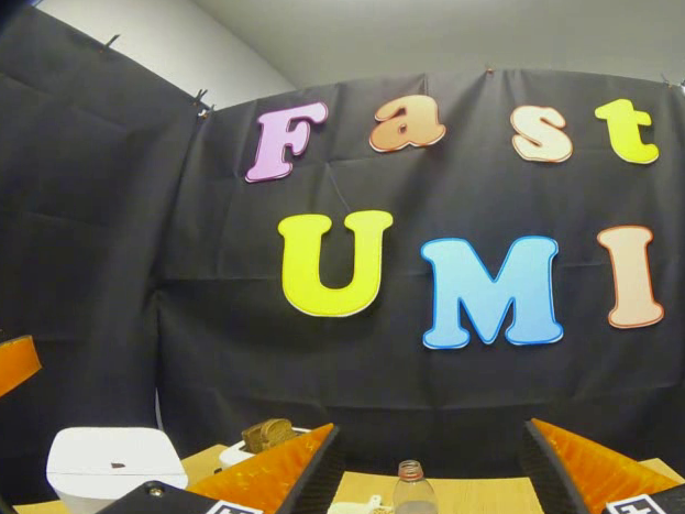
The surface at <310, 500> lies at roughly 0.090 meters from the camera.
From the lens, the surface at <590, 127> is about 0.889 meters away.
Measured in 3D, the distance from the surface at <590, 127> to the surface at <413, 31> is 2.206 meters.
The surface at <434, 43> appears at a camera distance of 2.438 meters.
